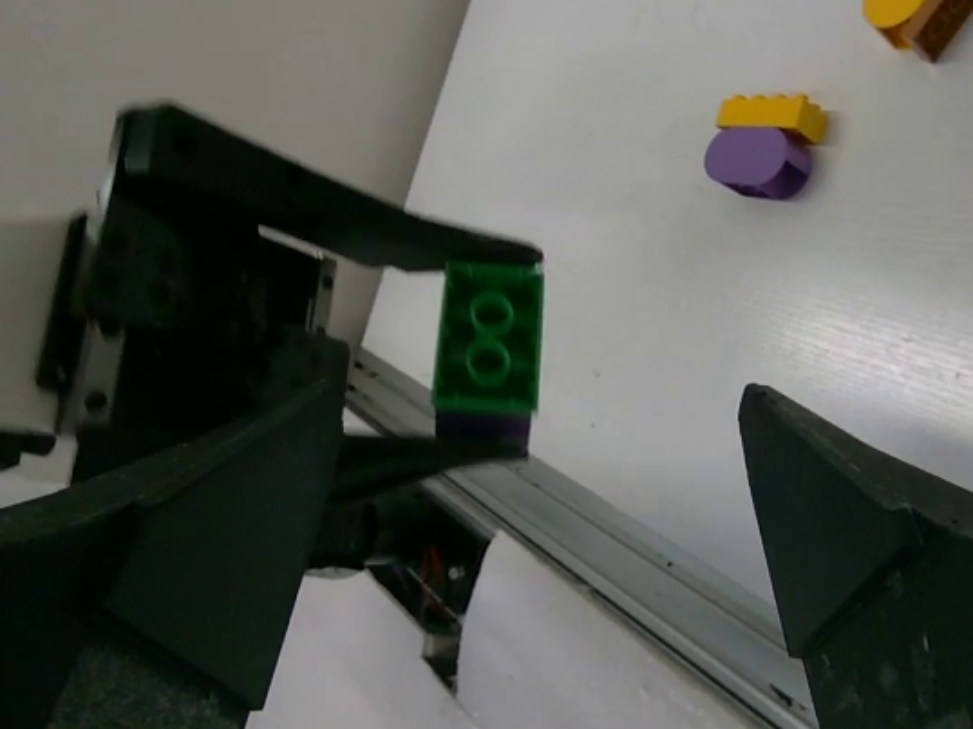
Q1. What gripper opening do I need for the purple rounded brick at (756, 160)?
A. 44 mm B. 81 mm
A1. A. 44 mm

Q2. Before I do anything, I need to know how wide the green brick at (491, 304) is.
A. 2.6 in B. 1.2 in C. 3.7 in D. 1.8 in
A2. B. 1.2 in

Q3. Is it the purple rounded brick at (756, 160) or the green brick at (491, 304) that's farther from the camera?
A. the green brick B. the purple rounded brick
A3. B. the purple rounded brick

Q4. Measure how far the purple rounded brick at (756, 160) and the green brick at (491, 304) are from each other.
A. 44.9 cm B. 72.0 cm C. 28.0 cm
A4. C. 28.0 cm

